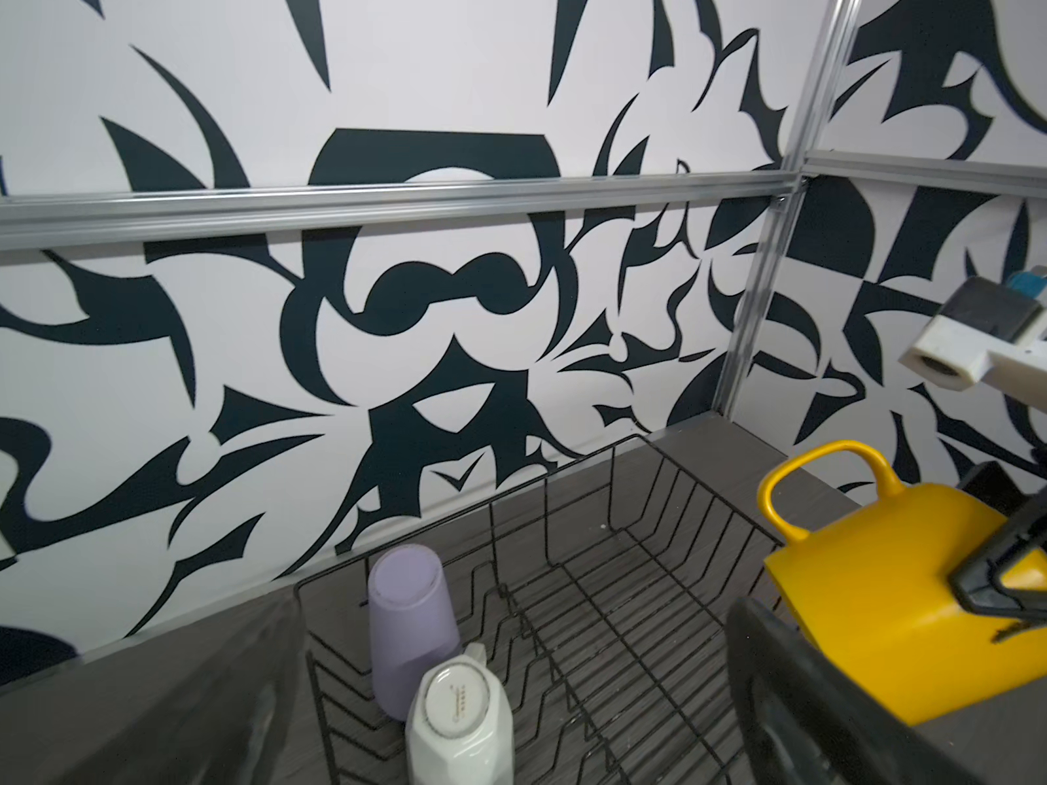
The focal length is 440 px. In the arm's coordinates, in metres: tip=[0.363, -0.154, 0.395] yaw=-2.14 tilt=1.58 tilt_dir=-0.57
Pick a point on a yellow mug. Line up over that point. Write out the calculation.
Yellow mug: at (862, 574)
Where the gripper would land: below the image
Gap right in the image ≈ 0.167 m
Gap up in the image ≈ 0.081 m
Image right, in the arm's axes = (cos(yaw), sin(yaw)) = (cos(-2.14), sin(-2.14)) = (-0.539, -0.842)
Image up, in the arm's axes = (-sin(yaw), cos(yaw)) = (0.842, -0.539)
Move = gap right × image right + gap up × image up = 0.167 × (-0.539, -0.842) + 0.081 × (0.842, -0.539) = (-0.022, -0.184) m
New position = tip + move = (0.363, -0.154) + (-0.022, -0.184) = (0.341, -0.338) m
Distance to move = √((-0.022)² + (-0.184)²) = 0.185 m
Already lined up (within 0.02 m)? 0.185 ≥ 0.02, so no
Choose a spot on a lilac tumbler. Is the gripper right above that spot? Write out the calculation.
Lilac tumbler: at (408, 593)
Where the gripper would land: below the image
Gap right in the image ≈ -0.071 m
Gap up in the image ≈ 0.176 m
Image right, in the arm's axes = (cos(yaw), sin(yaw)) = (cos(-2.14), sin(-2.14)) = (-0.539, -0.842)
Image up, in the arm's axes = (-sin(yaw), cos(yaw)) = (0.842, -0.539)
Move = gap right × image right + gap up × image up = -0.071 × (-0.539, -0.842) + 0.176 × (0.842, -0.539) = (0.186, -0.035) m
New position = tip + move = (0.363, -0.154) + (0.186, -0.035) = (0.549, -0.189) m
Distance to move = √(0.186² + (-0.035)²) = 0.189 m
Lined up (within 0.02 m)? 0.189 ≥ 0.02, so no
